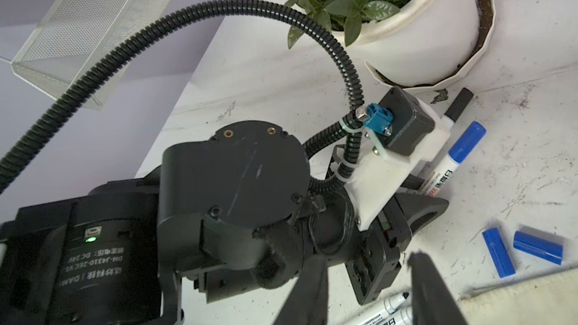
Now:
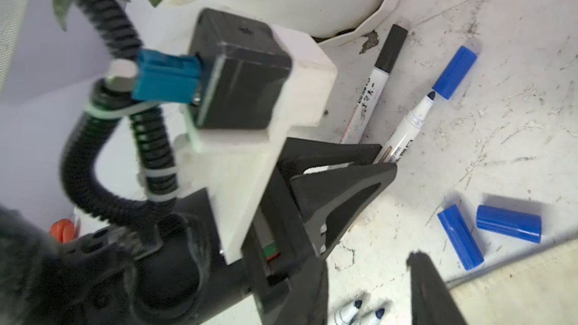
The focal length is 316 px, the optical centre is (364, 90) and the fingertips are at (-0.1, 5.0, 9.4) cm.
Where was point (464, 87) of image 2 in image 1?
[512, 143]
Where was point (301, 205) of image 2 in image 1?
[403, 209]
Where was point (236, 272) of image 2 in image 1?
[360, 238]
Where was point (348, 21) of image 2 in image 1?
[428, 78]
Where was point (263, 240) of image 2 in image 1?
[381, 219]
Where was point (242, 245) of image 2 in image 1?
[372, 221]
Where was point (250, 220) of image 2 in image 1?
[382, 207]
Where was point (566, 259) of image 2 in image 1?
out of view
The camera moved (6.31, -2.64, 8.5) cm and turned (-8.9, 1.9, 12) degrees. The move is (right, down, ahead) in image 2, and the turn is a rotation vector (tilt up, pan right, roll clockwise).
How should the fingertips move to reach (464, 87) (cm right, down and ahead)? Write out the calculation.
Match in image 1: (512, 143)
Lens distortion: small
With the camera's turn undone = (512, 143) rotated by (8.9, -1.9, -12) degrees = (501, 63)
Disparity in x = 501 − 464 = 37 px
Pixels from centre = 501 − 364 = 137 px
Depth = (focal length × move right − pixels from centre × move ahead) / disparity = (316 × 6.31 − 137 × 8.5) / 37 = (1993.96 − 1164.5) / 37 = 829.46 / 37 = 22.4 cm
Right of the camera = (x − centre x) × depth / focal length = (464 − 364) × 22.4 / 316 = 7.1 cm
Down from the camera = (y − centre y) × depth / focal length = (87 − 90) × 22.4 / 316 = -0.2 cm
From the fingertips = (right, down, depth) − fingertips = (7.1, -0.2, 22.4) − (-0.1, 5.0, 9.4) = (7.2, -5.2, 13.0) cm
Between the fingers? no
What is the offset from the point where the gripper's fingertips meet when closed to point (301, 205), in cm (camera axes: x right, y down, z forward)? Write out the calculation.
Match in image 1: (403, 209)
Lens distortion: small
With the camera's turn undone = (403, 209) rotated by (8.9, -1.9, -12) degrees = (409, 147)
Disparity in x = 409 − 301 = 108 px
Pixels from centre = 409 − 364 = 45 px
Depth = (focal length × move right − pixels from centre × move ahead) / disparity = (316 × 6.31 − 45 × 8.5) / 108 = (1993.96 − 382.5) / 108 = 1611.46 / 108 = 14.9 cm
Right of the camera ≈ -3.0 cm
Down from the camera ≈ 5.1 cm
From the fingertips = (right, down, depth) − fingertips = (-3.0, 5.1, 14.9) − (-0.1, 5.0, 9.4) = (-2.9, 0.1, 5.5) cm
Between the fingers? no
